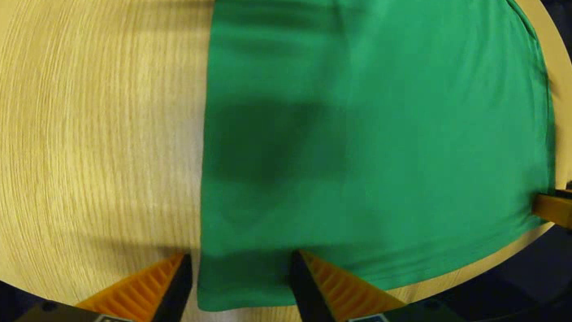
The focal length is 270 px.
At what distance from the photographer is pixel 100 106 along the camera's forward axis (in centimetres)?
13.1

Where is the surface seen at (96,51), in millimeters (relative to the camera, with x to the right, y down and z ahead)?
(-124, -85, 125)

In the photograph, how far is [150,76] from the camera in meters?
0.137

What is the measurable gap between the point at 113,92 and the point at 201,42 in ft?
0.222

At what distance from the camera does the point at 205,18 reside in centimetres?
13.9

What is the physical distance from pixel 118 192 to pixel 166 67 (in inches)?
3.78

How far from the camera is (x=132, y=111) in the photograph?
13.7cm

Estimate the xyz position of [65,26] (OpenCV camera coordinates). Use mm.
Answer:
(-158, -116, 114)

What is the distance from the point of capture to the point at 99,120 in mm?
132

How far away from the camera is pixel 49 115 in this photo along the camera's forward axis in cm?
12.2

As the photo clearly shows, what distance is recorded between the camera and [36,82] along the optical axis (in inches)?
4.54

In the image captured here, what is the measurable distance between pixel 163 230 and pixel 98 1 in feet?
0.648

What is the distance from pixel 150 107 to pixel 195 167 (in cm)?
5.1

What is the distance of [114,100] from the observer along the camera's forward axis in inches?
5.25

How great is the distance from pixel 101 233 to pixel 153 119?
99 millimetres

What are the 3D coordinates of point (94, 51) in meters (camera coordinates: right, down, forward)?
(-0.125, -0.085, 0.125)

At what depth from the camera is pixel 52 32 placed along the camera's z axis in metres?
0.111

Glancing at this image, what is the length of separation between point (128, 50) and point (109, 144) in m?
0.072
